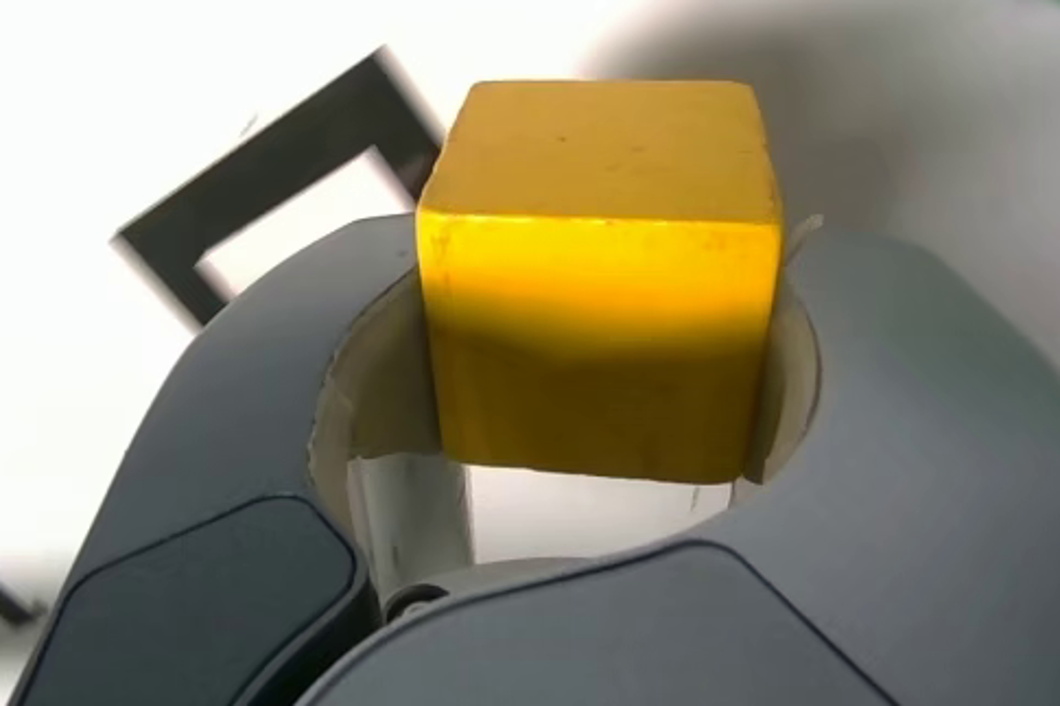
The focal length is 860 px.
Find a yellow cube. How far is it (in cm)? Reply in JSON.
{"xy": [599, 274], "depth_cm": 9.3}
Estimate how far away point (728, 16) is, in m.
0.176
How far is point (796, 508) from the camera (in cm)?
6.4
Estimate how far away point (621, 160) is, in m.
0.100
